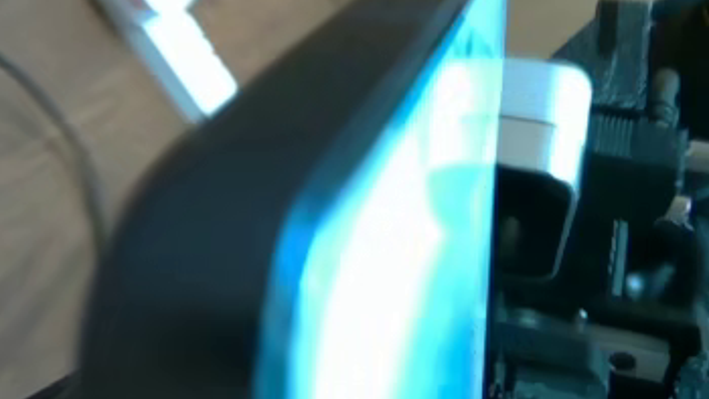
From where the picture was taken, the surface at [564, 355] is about 14.3 cm away.
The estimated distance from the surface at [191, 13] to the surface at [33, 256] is 28.9 cm.
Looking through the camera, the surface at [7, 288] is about 39.2 cm away.
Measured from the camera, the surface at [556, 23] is 84.3 cm away.
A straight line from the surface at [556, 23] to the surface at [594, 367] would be 78.3 cm long.
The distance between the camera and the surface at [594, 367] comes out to 14.0 cm.
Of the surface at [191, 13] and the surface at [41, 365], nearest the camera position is the surface at [41, 365].
